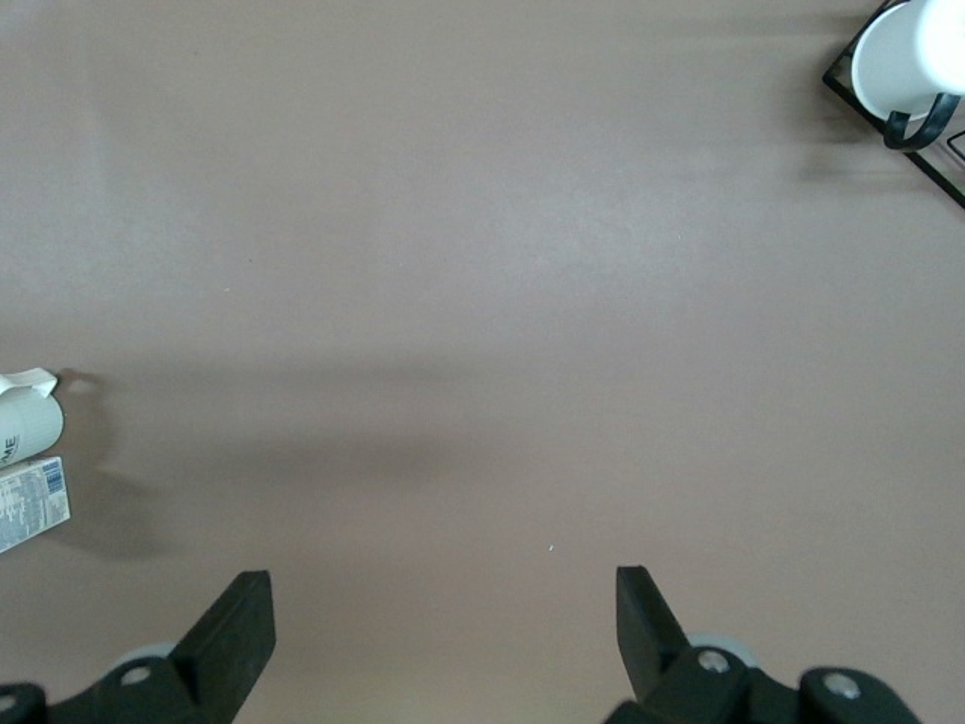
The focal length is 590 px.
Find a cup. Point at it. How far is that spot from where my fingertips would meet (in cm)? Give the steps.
Where the fingertips would meet: at (447, 576), depth: about 16.4 cm
Cup: at (26, 403), depth: about 57.7 cm
Forward = object depth - fingertip depth = 57.7 - 16.4 = 41.3 cm
Right of the fingertips: about -44.9 cm
Down from the fingertips: about -2.1 cm
Total distance = sqrt(forward^2 + right^2 + down^2) = sqrt(41.3^2 + (-44.9)^2 + (-2.1)^2) = 61.0 cm
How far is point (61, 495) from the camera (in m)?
0.630
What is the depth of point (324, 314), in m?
0.605
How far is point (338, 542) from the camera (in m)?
0.641
